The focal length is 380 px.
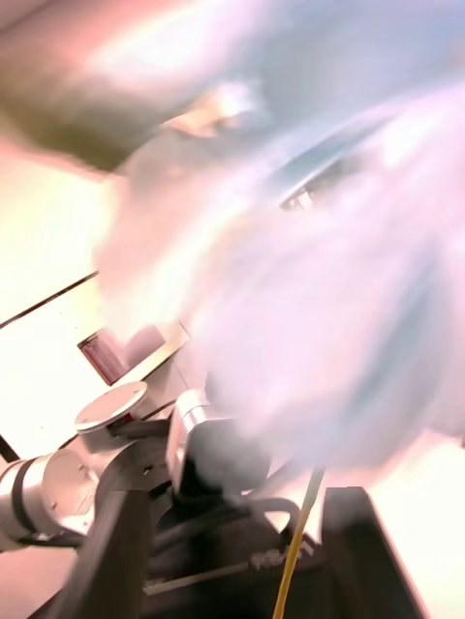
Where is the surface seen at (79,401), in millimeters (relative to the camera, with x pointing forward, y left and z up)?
(1868, 726, -449)

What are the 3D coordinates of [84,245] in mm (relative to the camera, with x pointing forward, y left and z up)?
(2079, 781, 360)

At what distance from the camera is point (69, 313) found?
6.481 feet

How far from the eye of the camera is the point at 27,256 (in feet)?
6.643

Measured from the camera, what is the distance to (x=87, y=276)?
6.820ft

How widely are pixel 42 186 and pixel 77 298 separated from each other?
632 millimetres

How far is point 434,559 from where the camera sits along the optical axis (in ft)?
1.152

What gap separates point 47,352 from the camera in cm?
187.0

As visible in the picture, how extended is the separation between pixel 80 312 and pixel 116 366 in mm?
338

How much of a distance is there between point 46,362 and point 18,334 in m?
0.191

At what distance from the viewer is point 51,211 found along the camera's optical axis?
6.680 feet

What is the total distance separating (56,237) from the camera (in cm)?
205.2

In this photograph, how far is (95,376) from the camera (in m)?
1.934

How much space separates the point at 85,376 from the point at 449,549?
181.6 centimetres

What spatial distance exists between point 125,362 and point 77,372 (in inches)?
9.68

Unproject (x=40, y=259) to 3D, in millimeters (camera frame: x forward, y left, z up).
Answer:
(2040, 1009, 276)

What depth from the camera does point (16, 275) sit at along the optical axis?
2.009m
